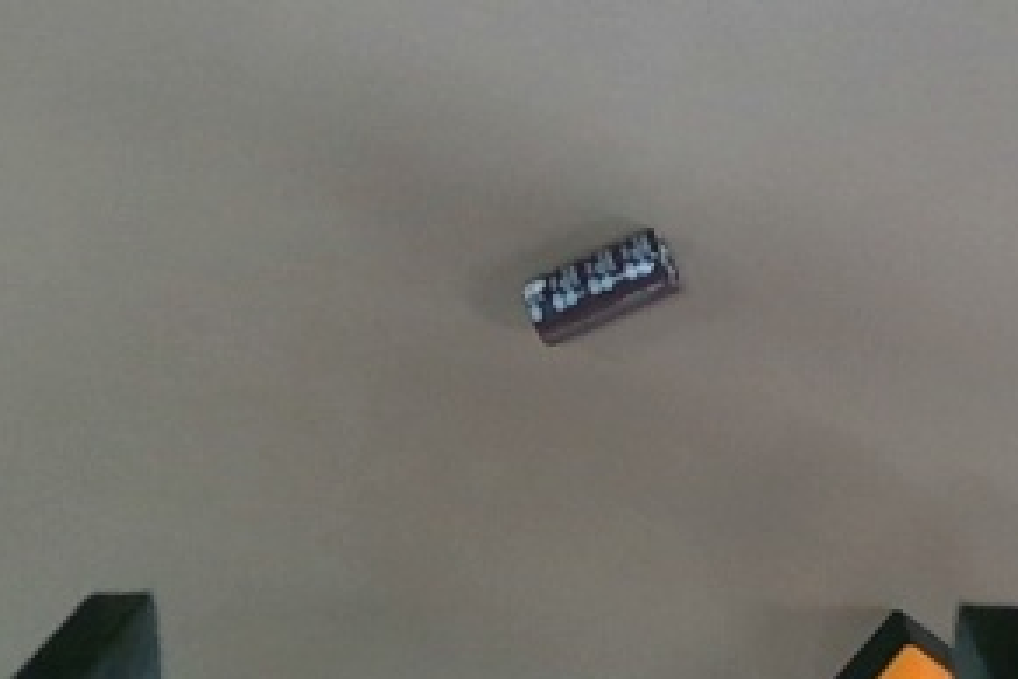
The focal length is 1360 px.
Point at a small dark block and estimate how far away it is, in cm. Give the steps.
Position in the image: (631, 271)
Opposite edges: (529, 318), (669, 255)
Size in the image = sqrt((669 - 529)^2 + (318 - 255)^2) = 154 px
True size ≈ 6.4 cm
Distance from the camera = focal length * true size / size in the image = 1360 * 6.4 / 154 = 56.5 cm
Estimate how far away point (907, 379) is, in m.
0.595
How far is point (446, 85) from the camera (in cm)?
57.5
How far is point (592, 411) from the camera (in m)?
0.598
